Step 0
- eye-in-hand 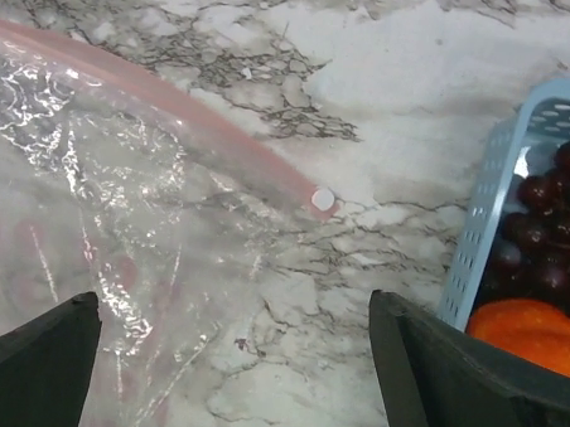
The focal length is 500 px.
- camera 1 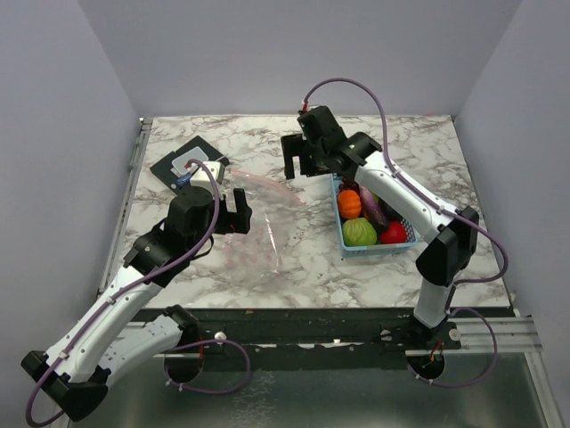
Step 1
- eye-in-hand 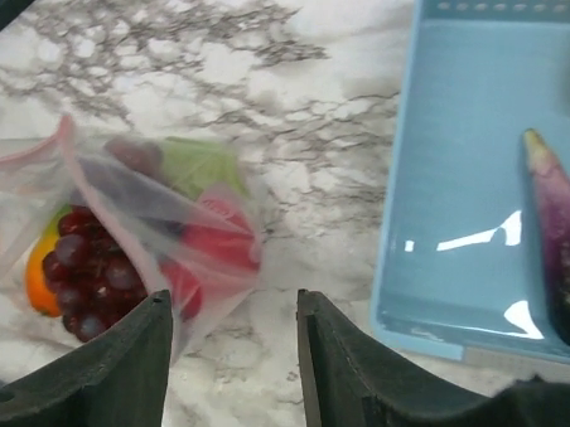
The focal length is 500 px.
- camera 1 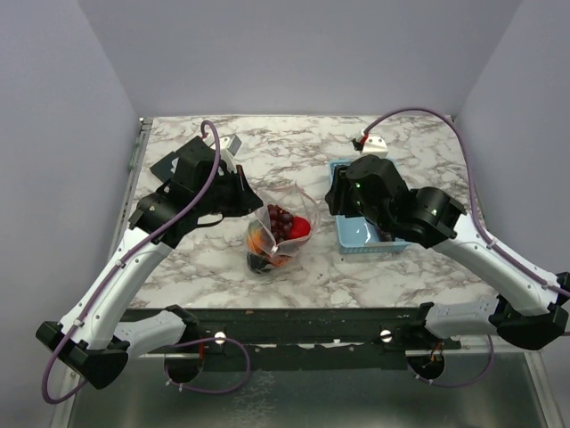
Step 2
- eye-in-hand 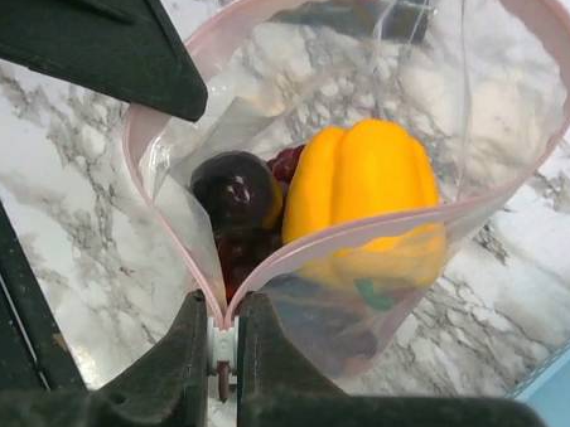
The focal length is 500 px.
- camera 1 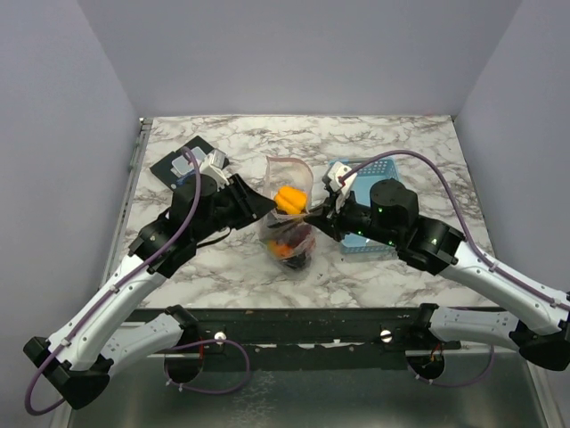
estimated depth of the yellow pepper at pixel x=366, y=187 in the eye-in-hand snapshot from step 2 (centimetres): 22.8
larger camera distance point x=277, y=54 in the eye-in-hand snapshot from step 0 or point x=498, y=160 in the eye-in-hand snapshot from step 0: point x=277, y=54 in the eye-in-hand snapshot from step 0
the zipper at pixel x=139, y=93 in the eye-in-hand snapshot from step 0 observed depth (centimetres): 26.9
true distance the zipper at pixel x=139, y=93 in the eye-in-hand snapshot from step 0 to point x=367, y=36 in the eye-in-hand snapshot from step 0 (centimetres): 16.4
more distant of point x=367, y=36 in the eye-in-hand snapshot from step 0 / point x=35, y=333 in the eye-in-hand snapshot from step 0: point x=367, y=36 in the eye-in-hand snapshot from step 0
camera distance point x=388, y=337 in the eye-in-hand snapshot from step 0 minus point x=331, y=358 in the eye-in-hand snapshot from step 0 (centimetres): -22.9
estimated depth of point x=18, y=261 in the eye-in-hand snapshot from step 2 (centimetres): 46.1
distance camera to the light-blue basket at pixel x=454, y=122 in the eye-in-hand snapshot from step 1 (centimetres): 43.7
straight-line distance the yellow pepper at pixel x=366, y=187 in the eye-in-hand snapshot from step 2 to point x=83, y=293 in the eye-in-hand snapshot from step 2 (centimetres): 32.2
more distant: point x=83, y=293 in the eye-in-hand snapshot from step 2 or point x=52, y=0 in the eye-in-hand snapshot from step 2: point x=83, y=293 in the eye-in-hand snapshot from step 2
